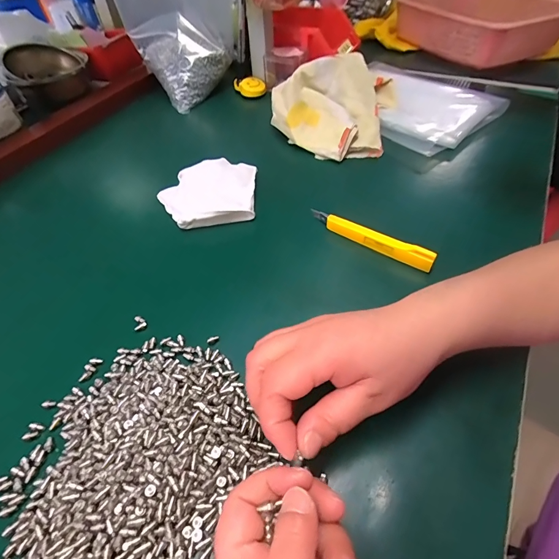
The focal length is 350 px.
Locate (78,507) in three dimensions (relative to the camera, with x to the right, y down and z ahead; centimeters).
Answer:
(-12.2, 13.9, 21.4)

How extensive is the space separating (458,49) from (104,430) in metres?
0.795

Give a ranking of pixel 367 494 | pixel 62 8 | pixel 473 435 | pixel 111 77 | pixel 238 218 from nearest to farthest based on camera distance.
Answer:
pixel 367 494 < pixel 473 435 < pixel 238 218 < pixel 111 77 < pixel 62 8

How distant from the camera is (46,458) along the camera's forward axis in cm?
24.2

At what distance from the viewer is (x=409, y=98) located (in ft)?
1.725

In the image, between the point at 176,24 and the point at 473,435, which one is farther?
the point at 176,24

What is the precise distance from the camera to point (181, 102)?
0.571 meters

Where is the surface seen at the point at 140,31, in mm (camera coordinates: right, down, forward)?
(-224, -398, 563)

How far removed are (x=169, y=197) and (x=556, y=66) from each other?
0.710 meters

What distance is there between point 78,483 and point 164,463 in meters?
0.057

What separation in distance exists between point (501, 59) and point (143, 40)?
62.1cm

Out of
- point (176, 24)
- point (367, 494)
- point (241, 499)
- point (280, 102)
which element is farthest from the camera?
point (176, 24)

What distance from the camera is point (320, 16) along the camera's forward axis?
2.098 feet

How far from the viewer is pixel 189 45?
0.558 metres

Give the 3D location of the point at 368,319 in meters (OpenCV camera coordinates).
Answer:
(0.055, 0.025, 0.216)

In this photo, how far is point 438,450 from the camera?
237 mm

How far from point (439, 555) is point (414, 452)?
0.178 feet

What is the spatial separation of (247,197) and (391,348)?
25.2cm

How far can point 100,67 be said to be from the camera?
0.593m

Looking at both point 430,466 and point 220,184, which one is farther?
point 220,184

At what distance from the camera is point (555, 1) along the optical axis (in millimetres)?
605

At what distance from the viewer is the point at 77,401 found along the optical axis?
265 mm
